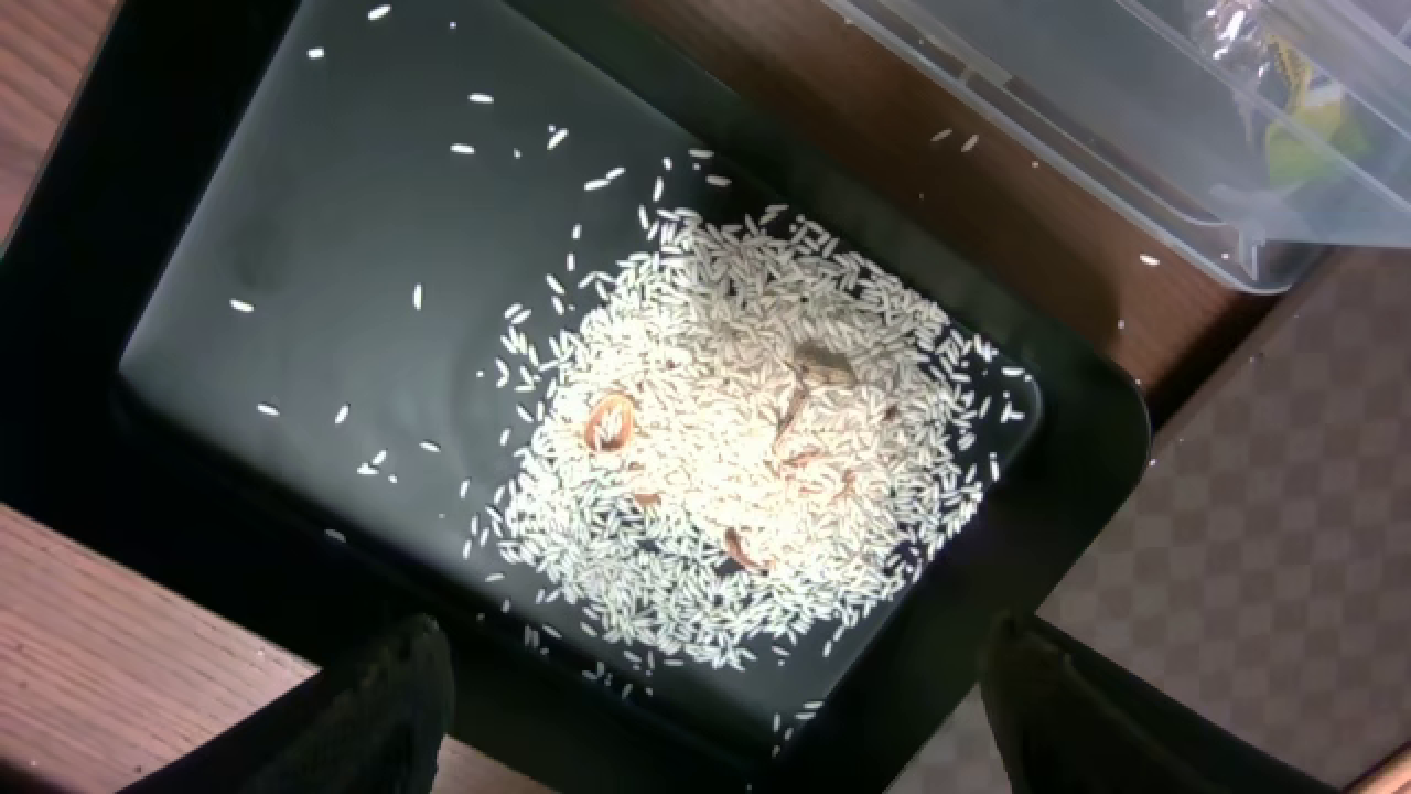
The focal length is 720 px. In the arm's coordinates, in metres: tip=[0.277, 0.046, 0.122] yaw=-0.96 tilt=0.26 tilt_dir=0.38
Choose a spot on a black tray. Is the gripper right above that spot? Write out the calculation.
Black tray: pixel (289, 243)
Where the gripper would land: (682, 426)
Gap right in the image ≈ -0.114 m
Gap up in the image ≈ 0.053 m
Image right, in the arm's axes = (cos(yaw), sin(yaw)) = (cos(-0.96), sin(-0.96)) = (0.574, -0.819)
Image up, in the arm's axes = (-sin(yaw), cos(yaw)) = (0.819, 0.574)
Move = gap right * image right + gap up * image up = -0.114 * (0.574, -0.819) + 0.053 * (0.819, 0.574) = (-0.022, 0.124) m
Target = tip + move = (0.277, 0.046) + (-0.022, 0.124) = (0.255, 0.170) m
Length of the move = sqrt((-0.022)^2 + 0.124^2) = 0.126 m
Lined up (within 0.02 m)? 0.126 >= 0.02, so no
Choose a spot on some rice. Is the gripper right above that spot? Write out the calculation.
Rice: pixel (750, 442)
Where the gripper would land: (682, 426)
Gap right in the image ≈ 0.021 m
Gap up in the image ≈ -0.005 m
Image right, in the arm's axes = (cos(yaw), sin(yaw)) = (cos(-0.96), sin(-0.96)) = (0.574, -0.819)
Image up, in the arm's axes = (-sin(yaw), cos(yaw)) = (0.819, 0.574)
Move = gap right * image right + gap up * image up = 0.021 * (0.574, -0.819) + (-0.005) * (0.819, 0.574) = (0.008, -0.020) m
Target = tip + move = (0.277, 0.046) + (0.008, -0.020) = (0.285, 0.026) m
Length of the move = sqrt(0.008^2 + (-0.020)^2) = 0.022 m
Lined up (within 0.02 m)? 0.022 >= 0.02, so no
